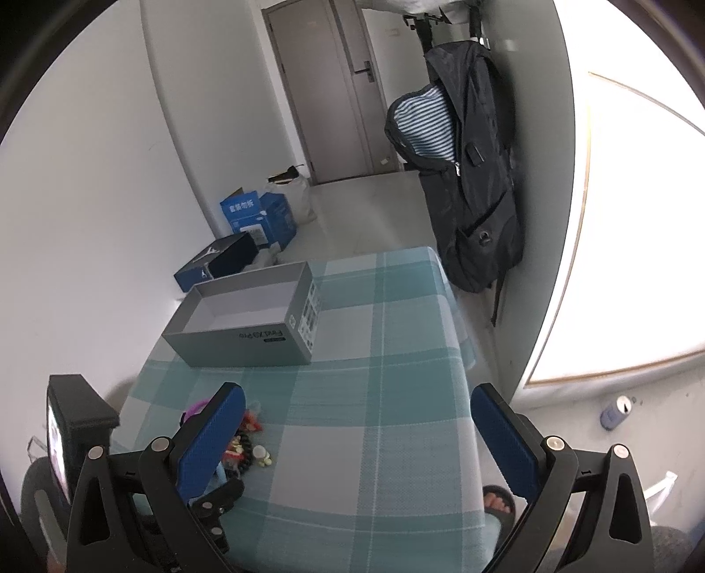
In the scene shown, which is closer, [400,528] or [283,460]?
[400,528]

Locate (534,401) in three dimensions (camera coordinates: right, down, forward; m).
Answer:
(0.402, 0.222, 0.506)

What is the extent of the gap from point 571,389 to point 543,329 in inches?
10.30

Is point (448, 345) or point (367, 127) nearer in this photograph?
point (448, 345)

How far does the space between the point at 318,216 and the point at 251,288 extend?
1.523 meters

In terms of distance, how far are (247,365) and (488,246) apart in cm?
38.9

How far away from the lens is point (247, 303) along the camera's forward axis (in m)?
0.340

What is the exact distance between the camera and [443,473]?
0.159 meters

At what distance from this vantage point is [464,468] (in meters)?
0.157

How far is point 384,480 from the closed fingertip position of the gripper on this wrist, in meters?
0.099

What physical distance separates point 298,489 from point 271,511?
0.103ft

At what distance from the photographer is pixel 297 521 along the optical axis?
0.152 m

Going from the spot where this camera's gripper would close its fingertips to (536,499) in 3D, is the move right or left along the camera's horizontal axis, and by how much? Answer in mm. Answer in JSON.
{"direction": "right", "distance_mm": 41}

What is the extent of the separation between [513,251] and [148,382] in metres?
0.630

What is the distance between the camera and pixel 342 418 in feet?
0.703

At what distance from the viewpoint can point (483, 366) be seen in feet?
2.084

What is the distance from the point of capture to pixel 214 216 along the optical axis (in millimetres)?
1287

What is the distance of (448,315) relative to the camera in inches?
10.70

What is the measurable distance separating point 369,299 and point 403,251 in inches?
4.04

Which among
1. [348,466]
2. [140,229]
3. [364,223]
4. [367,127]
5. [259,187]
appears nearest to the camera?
[348,466]

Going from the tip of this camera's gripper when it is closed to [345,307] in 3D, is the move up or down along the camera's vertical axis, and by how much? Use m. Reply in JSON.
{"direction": "up", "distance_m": 0.034}

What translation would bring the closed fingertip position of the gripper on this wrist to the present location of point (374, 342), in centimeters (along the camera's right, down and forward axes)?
(1.3, 0.0, 13.9)

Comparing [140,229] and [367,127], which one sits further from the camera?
[367,127]

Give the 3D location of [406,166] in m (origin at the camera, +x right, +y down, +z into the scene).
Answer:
(0.407, -1.238, 2.180)

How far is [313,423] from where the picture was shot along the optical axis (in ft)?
0.711

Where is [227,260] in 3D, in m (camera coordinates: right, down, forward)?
(-0.557, -0.190, 1.031)

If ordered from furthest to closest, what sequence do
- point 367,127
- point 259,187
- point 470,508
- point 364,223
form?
point 367,127
point 259,187
point 364,223
point 470,508
